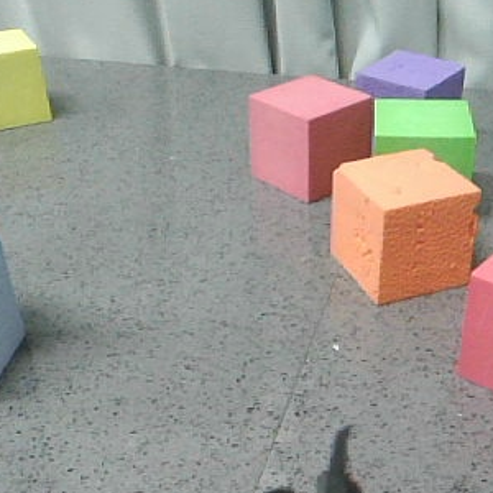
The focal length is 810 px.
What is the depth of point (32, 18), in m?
0.794
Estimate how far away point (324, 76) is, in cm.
75.8
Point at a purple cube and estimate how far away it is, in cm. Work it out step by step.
Pixel: (408, 74)
Edges: (357, 73), (464, 73)
Span in pixels = 464 - 357 = 107 px
Physical span: about 7.8 cm
Depth = focal length * physical span / span in pixels = 810 * 7.8 / 107 = 59.0 cm
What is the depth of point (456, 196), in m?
0.429
